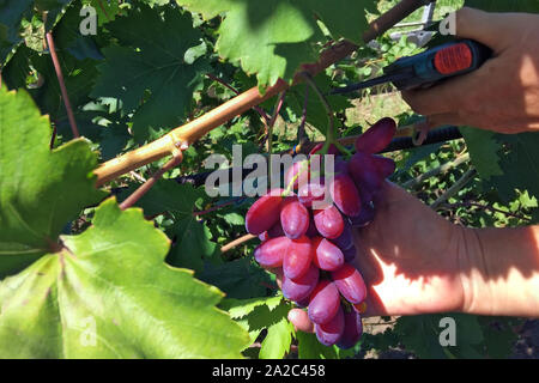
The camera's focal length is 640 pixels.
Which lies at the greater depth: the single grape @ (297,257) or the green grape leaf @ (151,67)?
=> green grape leaf
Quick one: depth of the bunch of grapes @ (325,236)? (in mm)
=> 473
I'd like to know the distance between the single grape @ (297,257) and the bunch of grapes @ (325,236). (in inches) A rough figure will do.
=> 1
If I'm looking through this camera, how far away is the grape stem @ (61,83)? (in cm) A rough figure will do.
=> 49
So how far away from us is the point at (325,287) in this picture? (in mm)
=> 493
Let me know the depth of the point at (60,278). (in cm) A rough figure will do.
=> 43
